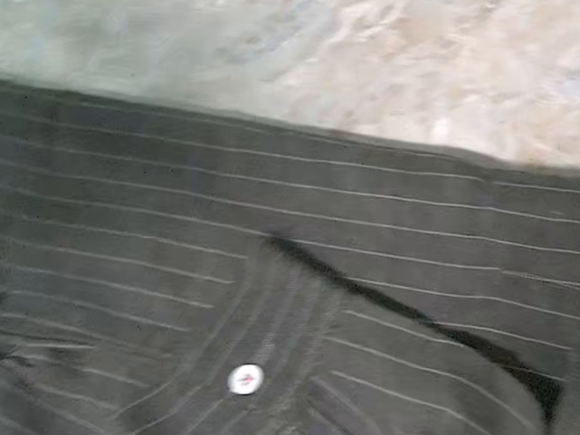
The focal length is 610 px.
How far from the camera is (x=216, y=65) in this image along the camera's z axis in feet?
1.228

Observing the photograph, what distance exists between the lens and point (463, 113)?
289 millimetres

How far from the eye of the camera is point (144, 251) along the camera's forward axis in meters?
0.342

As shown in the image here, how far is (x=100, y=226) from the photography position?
361mm

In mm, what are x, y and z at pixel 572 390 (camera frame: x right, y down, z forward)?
(105, 63, 212)

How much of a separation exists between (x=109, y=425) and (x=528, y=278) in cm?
20.2

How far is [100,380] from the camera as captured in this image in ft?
1.101

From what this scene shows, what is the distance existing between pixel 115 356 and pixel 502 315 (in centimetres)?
18.9

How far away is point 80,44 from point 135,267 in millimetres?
149

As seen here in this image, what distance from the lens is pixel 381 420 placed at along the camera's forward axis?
25.5 cm

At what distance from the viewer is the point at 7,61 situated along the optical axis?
0.450 metres

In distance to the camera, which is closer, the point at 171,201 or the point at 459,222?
the point at 459,222

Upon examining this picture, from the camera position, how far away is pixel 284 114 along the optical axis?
342mm

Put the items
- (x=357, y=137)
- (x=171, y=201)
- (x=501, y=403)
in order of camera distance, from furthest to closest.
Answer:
(x=171, y=201) > (x=357, y=137) > (x=501, y=403)

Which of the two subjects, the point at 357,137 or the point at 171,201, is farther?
the point at 171,201

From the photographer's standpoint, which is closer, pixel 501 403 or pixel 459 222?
pixel 501 403

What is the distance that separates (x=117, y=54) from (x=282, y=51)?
0.342 feet

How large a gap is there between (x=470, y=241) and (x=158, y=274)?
0.511ft

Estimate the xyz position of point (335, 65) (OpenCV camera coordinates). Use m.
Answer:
(0.026, -0.074, 0.336)

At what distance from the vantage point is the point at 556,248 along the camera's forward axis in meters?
0.230

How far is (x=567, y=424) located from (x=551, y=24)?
0.181 metres

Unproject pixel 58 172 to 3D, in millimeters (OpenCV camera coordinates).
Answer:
(-108, -20, 385)

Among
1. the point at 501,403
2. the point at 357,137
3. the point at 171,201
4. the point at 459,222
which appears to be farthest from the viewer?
the point at 171,201
